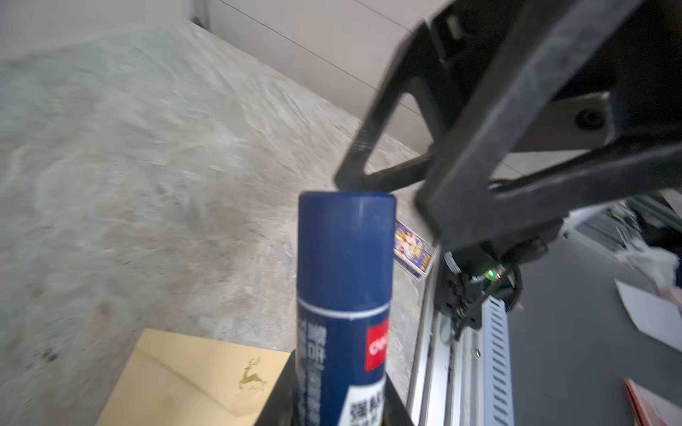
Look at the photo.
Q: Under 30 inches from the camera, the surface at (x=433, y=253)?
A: yes
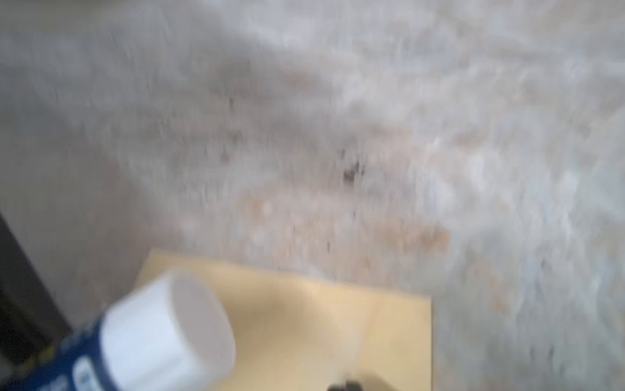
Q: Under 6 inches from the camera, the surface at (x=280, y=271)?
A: yes
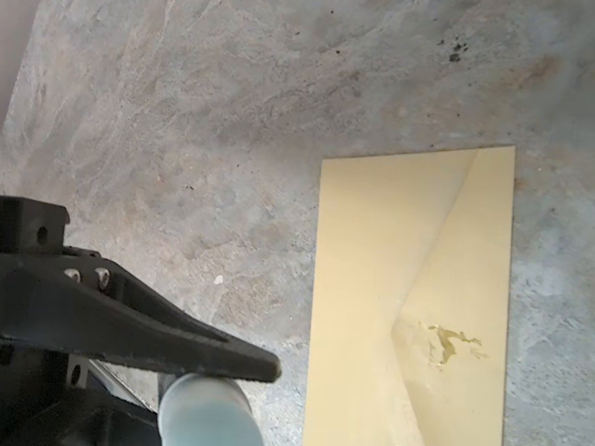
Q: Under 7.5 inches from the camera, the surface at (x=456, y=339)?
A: no
